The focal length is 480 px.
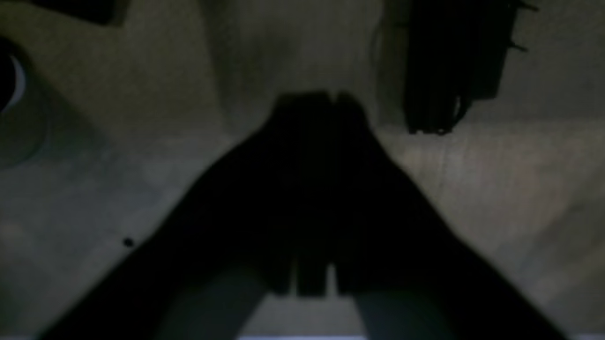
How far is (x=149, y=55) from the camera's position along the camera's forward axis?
697 mm

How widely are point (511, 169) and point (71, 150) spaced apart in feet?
2.520

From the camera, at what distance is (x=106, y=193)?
90.8 centimetres

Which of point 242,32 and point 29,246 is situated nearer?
point 242,32

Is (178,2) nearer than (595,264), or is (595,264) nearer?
(178,2)

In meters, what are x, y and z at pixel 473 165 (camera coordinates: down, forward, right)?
(-0.009, 0.830, 0.296)

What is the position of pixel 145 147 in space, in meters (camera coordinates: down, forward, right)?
(-0.039, 0.825, -0.271)

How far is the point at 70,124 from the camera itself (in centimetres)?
79.6

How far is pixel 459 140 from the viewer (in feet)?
2.606

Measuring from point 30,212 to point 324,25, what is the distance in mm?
704

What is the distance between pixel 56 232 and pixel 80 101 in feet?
1.218

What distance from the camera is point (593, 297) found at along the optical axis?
1.103 meters

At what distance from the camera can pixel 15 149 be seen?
33.00 inches

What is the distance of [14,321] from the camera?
49.42 inches

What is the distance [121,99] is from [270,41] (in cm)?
26.3

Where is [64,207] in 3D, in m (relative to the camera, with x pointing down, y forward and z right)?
(0.072, 0.940, -0.464)

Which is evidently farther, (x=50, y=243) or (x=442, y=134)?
(x=50, y=243)

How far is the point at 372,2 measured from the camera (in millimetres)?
626

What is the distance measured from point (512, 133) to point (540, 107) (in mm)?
61

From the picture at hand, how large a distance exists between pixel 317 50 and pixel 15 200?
0.670 m

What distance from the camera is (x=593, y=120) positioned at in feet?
2.472
